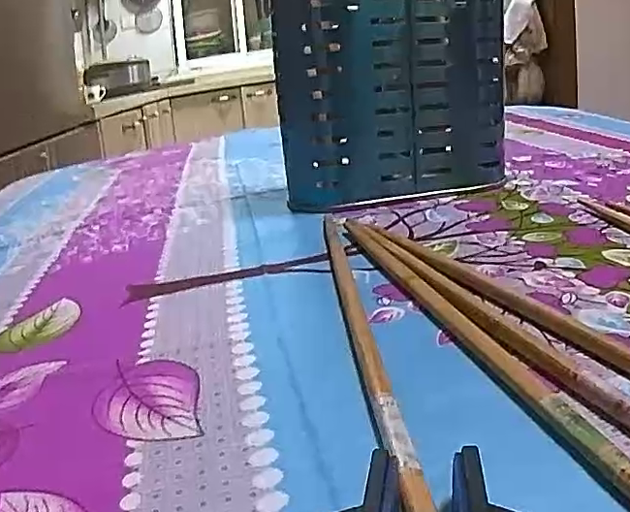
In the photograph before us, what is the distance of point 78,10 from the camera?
3.079 meters

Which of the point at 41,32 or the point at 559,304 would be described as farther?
the point at 41,32

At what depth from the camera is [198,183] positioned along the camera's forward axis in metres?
0.494

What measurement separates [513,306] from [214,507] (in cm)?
12.8

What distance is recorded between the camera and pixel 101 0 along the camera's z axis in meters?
3.242

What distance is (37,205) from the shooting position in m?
0.533

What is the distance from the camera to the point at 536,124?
63.7 centimetres

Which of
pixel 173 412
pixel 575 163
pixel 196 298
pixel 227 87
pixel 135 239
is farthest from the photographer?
pixel 227 87

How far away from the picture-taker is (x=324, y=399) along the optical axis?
0.170 meters

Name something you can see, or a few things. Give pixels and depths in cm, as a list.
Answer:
- teal slotted utensil holder (391,88): 33.9 cm

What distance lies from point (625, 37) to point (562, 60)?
0.227 metres

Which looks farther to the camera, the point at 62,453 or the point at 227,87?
the point at 227,87

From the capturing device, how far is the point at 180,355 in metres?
0.207

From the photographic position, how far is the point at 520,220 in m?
0.306

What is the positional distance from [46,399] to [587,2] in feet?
5.596

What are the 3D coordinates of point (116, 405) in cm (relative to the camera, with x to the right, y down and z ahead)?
(-6.4, 4.6, 17.9)

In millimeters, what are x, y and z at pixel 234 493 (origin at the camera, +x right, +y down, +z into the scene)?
(-21, 56, 135)

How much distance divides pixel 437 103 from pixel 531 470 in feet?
0.858
